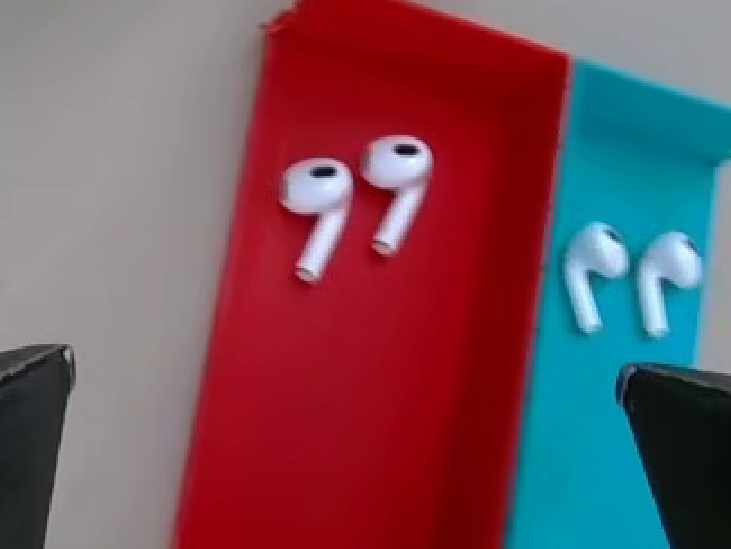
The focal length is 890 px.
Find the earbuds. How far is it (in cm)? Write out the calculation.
Location: (318, 190)
Edge pixels: (316, 158), (316, 280)
Span in the image = 280 − 158 = 122 px
True span ≈ 3.1 cm
Distance from the camera = focal length × true span ÷ span in the image = 890 × 3.1 ÷ 122 = 22.6 cm
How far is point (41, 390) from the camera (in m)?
0.089
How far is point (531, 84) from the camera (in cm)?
24.0
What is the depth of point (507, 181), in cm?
24.5
